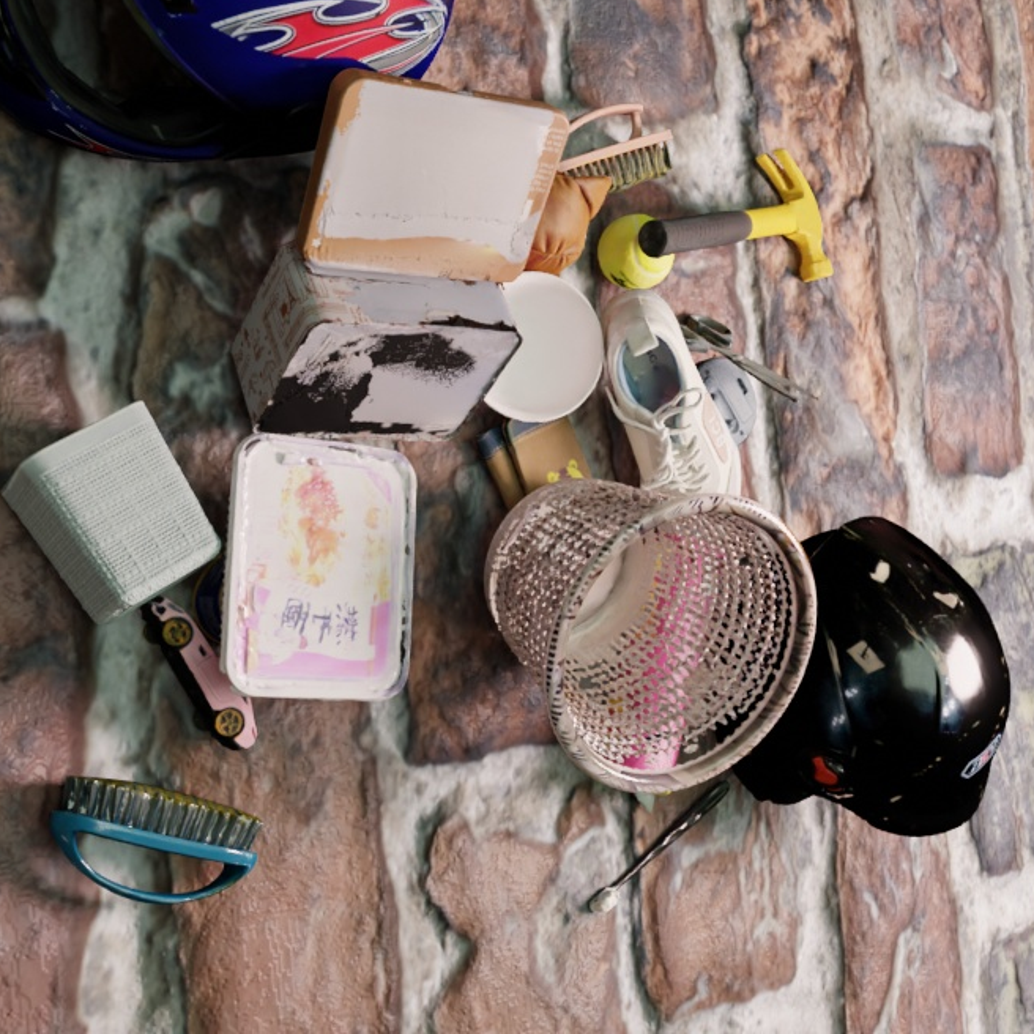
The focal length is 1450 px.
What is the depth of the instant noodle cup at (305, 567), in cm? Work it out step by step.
Edge pixels: (317, 438), (317, 699)
Physical size across the line of sight ≈ 17.8 cm
Size in the image = 699 − 438 = 261 px
Depth = focal length × physical size / size in the image = 1450 × 17.8 / 261 = 98.9 cm
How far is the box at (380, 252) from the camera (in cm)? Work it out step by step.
Edge pixels: (438, 86), (354, 433)
Physical size across the line of sight ≈ 24.9 cm
Size in the image = √((438 − 354)² + (433 − 86)²) = 357 px
Depth = focal length × physical size / size in the image = 1450 × 24.9 / 357 = 101.1 cm
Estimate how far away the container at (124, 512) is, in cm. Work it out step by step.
Edge pixels: (65, 436), (154, 597)
Physical size across the line of sight ≈ 11.9 cm
Size in the image = √((154 − 65)² + (597 − 436)²) = 184 px
Depth = focal length × physical size / size in the image = 1450 × 11.9 / 184 = 93.8 cm
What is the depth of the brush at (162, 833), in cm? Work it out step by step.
Edge pixels: (51, 814), (254, 865)
Physical size across the line of sight ≈ 13.9 cm
Size in the image = √((254 − 51)² + (865 − 814)²) = 209 px
Depth = focal length × physical size / size in the image = 1450 × 13.9 / 209 = 96.4 cm
